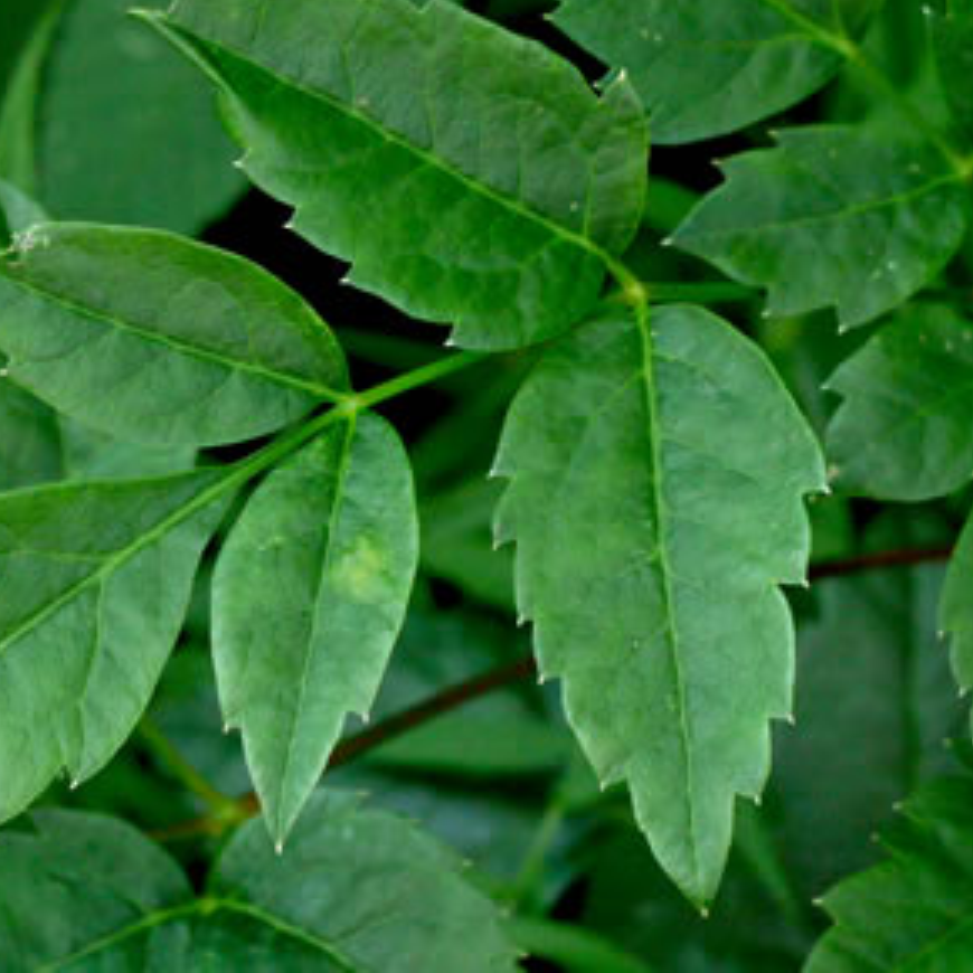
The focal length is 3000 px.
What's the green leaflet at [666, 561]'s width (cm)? 2.9
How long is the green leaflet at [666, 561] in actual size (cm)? 5.8
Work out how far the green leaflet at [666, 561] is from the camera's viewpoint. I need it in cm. 29.7
